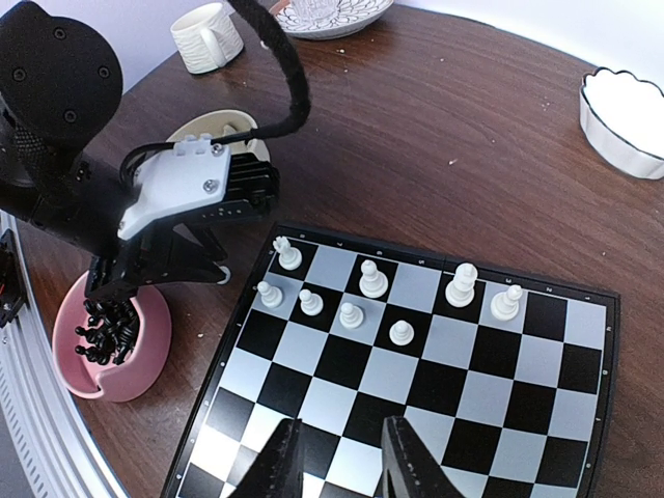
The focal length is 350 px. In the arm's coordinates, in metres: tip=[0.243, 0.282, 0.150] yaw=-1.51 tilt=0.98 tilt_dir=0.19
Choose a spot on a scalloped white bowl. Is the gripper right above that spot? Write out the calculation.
Scalloped white bowl: at (620, 106)
Where the gripper would land: (382, 436)
Gap right in the image ~ 0.300 m
Gap up in the image ~ 0.276 m
Image right, in the arm's axes = (cos(yaw), sin(yaw)) = (cos(-1.51), sin(-1.51)) = (0.061, -0.998)
Image up, in the arm's axes = (-sin(yaw), cos(yaw)) = (0.998, 0.061)
Move = gap right * image right + gap up * image up = 0.300 * (0.061, -0.998) + 0.276 * (0.998, 0.061) = (0.294, -0.283) m
Target = tip + move = (0.243, 0.282) + (0.294, -0.283) = (0.537, -0.001) m
Distance to move = sqrt(0.294**2 + (-0.283)**2) = 0.408 m
Lined up (within 0.02 m)? 0.408 >= 0.02, so no
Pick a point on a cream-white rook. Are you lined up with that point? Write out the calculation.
Cream-white rook: at (288, 254)
Where the gripper would land: (382, 436)
Gap right in the image ~ -0.060 m
Gap up in the image ~ 0.130 m
Image right, in the arm's axes = (cos(yaw), sin(yaw)) = (cos(-1.51), sin(-1.51)) = (0.061, -0.998)
Image up, in the arm's axes = (-sin(yaw), cos(yaw)) = (0.998, 0.061)
Move = gap right * image right + gap up * image up = -0.060 * (0.061, -0.998) + 0.130 * (0.998, 0.061) = (0.126, 0.068) m
Target = tip + move = (0.243, 0.282) + (0.126, 0.068) = (0.369, 0.350) m
Distance to move = sqrt(0.126**2 + 0.068**2) = 0.143 m
Lined up (within 0.02 m)? 0.143 >= 0.02, so no
